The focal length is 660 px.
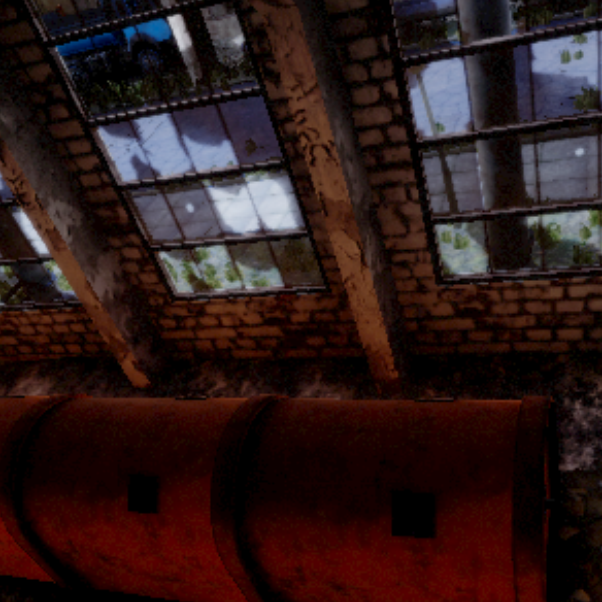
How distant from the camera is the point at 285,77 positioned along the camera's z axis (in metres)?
7.40

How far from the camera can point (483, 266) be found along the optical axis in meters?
12.6

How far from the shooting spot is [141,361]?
37.2ft

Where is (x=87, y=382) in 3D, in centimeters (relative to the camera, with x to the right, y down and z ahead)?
(-393, 157, 1226)

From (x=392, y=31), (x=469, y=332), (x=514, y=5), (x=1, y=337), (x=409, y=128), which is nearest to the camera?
(x=392, y=31)

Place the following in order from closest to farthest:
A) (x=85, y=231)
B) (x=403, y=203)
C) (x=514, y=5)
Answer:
1. (x=403, y=203)
2. (x=85, y=231)
3. (x=514, y=5)

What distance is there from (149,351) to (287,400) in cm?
491

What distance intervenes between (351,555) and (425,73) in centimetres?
1918

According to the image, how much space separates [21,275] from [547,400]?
36.0ft

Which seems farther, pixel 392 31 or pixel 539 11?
pixel 539 11

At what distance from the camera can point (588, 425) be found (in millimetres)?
8273

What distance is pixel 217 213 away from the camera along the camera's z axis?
715 inches

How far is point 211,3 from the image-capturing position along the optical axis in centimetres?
806

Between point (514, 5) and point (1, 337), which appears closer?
point (1, 337)

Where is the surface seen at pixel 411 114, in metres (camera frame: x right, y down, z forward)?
(1.32, -2.15, 8.07)

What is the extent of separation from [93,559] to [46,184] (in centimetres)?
527

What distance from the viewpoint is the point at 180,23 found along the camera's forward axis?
28.2 metres

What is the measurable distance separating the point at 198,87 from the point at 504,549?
26.3 metres

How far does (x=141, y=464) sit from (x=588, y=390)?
5.90 metres

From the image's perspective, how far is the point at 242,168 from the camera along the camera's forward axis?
9.27 meters

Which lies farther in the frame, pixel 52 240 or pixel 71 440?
pixel 52 240

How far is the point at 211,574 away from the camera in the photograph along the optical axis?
708 cm

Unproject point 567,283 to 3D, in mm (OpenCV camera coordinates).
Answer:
(3550, -194, 8706)
